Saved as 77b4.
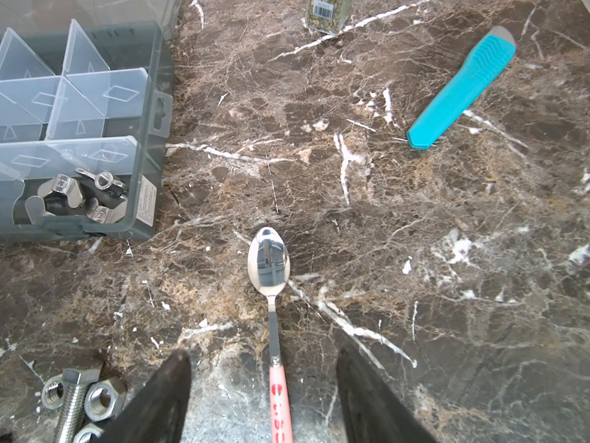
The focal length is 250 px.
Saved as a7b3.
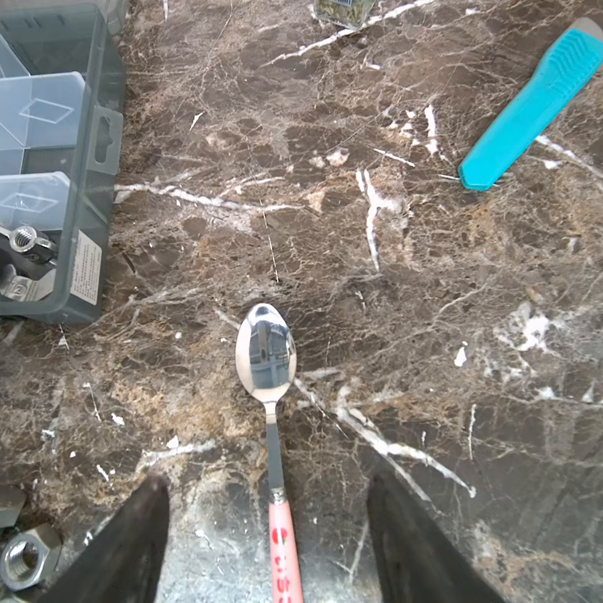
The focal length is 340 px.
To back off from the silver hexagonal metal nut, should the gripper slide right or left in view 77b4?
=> right
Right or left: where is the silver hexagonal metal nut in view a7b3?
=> left
